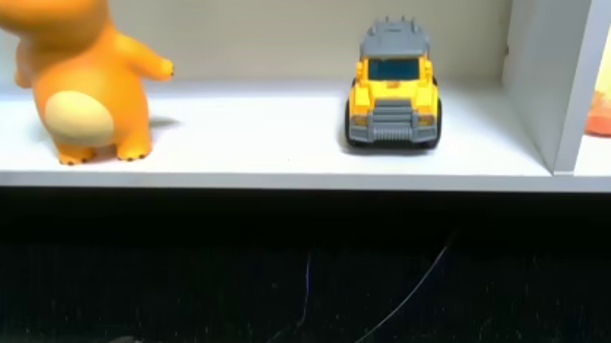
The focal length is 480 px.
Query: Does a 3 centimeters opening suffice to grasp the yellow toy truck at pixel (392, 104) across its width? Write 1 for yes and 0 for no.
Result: 0
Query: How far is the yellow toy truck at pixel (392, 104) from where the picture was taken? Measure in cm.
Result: 29.4
